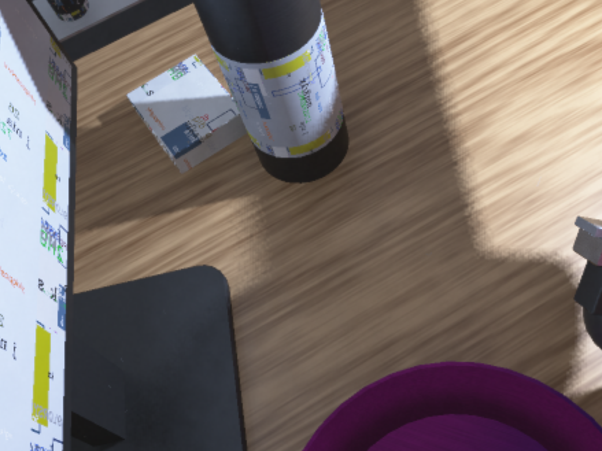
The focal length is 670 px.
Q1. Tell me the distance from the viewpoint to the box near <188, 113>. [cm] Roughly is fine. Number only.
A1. 65

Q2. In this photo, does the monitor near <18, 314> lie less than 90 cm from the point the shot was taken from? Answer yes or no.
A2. Yes

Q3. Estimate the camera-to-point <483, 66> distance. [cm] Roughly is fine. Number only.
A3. 65

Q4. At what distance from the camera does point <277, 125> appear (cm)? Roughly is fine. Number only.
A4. 55

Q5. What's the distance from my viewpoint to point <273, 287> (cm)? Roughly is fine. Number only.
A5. 57

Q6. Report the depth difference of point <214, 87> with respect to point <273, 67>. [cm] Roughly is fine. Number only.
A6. 17

